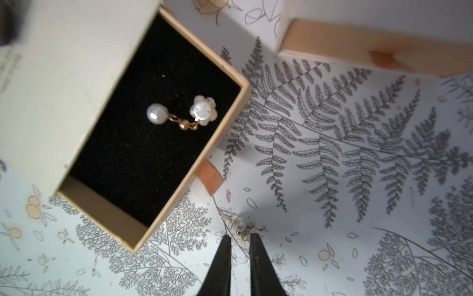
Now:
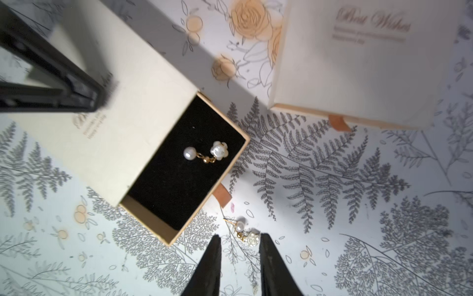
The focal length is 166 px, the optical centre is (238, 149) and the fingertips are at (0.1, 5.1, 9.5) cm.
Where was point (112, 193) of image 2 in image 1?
[45, 176]
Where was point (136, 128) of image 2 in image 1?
[70, 74]
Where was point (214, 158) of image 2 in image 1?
[197, 123]
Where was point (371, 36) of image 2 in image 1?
out of view
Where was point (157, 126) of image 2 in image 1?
[101, 68]
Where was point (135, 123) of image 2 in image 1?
[67, 66]
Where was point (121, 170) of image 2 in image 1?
[54, 142]
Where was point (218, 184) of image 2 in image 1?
[200, 159]
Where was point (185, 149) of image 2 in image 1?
[148, 107]
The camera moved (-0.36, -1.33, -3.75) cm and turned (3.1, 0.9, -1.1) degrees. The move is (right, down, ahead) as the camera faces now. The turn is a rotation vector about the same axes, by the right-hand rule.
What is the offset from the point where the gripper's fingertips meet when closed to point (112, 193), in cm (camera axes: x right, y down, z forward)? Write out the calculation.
Same point in image 1: (45, 176)
Lens distortion: small
Without the rotation = (45, 176) rotated by (-3.1, -0.9, 1.1) degrees = (36, 182)
Parallax in x = 36 − 112 = -76 px
Pixels from centre = 36 − 238 = -202 px
Depth = (focal length × move right − pixels from centre × move ahead) ÷ parallax = (166 × (-0.36) − (-202) × (-3.75)) ÷ (-76) = (-59.76 − 757.5) ÷ (-76) = -817.26 ÷ (-76) = 10.8 cm
Right of the camera ≈ -8.2 cm
Down from the camera ≈ 2.7 cm
From the fingertips = (right, down, depth) − fingertips = (-8.2, 2.7, 10.8) − (0.1, 5.1, 9.5) = (-8.3, -2.4, 1.3) cm
Between the fingers? no
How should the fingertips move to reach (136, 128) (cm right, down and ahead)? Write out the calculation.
Same point in image 1: (70, 74)
Lens distortion: small
Without the rotation = (70, 74) rotated by (-3.1, -0.9, 1.1) degrees = (70, 80)
Parallax in x = 70 − 136 = -66 px
Pixels from centre = 70 − 238 = -168 px
Depth = (focal length × move right − pixels from centre × move ahead) ÷ parallax = (166 × (-0.36) − (-168) × (-3.75)) ÷ (-66) = (-59.76 − 630) ÷ (-66) = -689.76 ÷ (-66) = 10.5 cm
Right of the camera = (x − centre x) × depth ÷ focal length = (136 − 238) × 10.5 ÷ 166 = -6.5 cm
Down from the camera = (y − centre y) × depth ÷ focal length = (128 − 149) × 10.5 ÷ 166 = -1.3 cm
From the fingertips = (right, down, depth) − fingertips = (-6.5, -1.3, 10.5) − (0.1, 5.1, 9.5) = (-6.6, -6.4, 1.0) cm
Between the fingers? no
